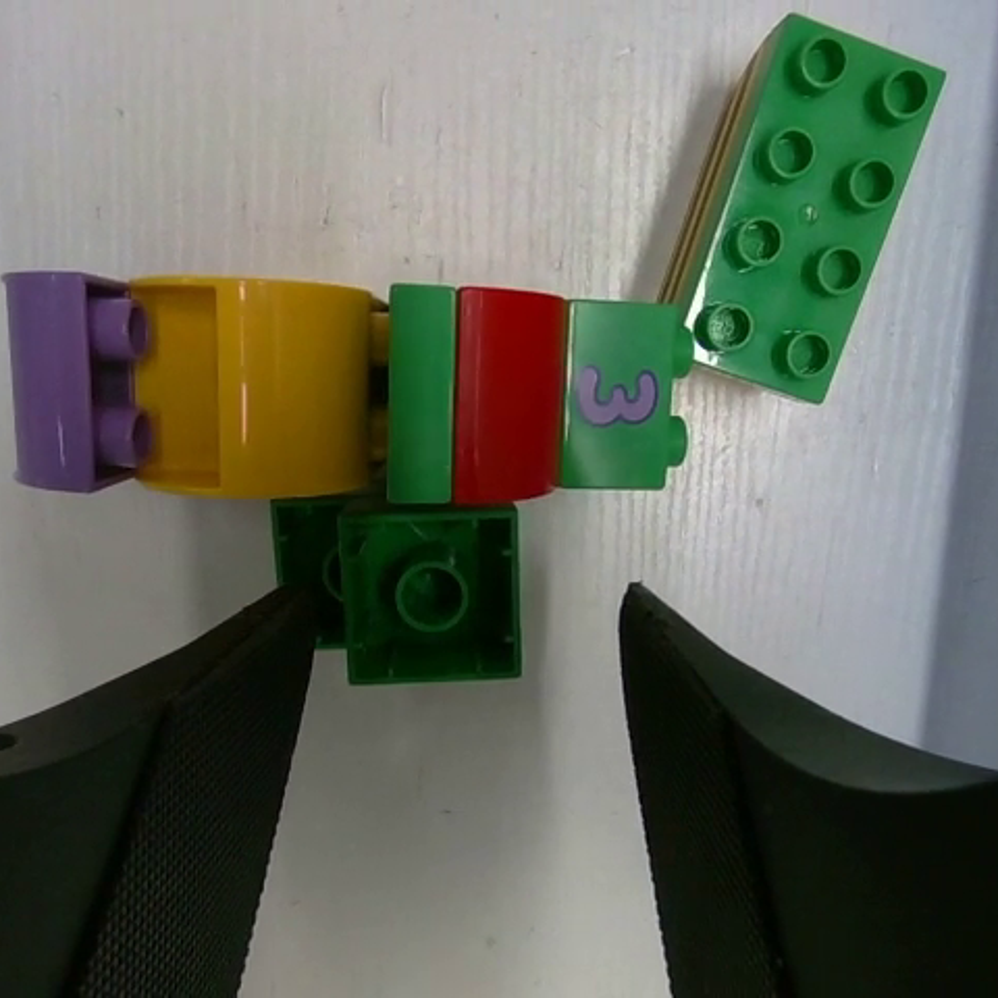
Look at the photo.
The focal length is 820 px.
- I need the distance from the fingertips to the purple lego at pixel [77, 337]. Give it in m.
- approximately 0.076 m
- How much do the fingers need to go left or right to get in line with the green studded brick at pixel [818, 140] in m?
- right: 0.064 m
- How far apart are the jaw tips and the green lego at pixel [628, 348] in m?
- approximately 0.054 m
- Is the gripper going to be short of the green studded brick at pixel [818, 140] even after moving 0.03 m in the direction it points? True or false?
- true
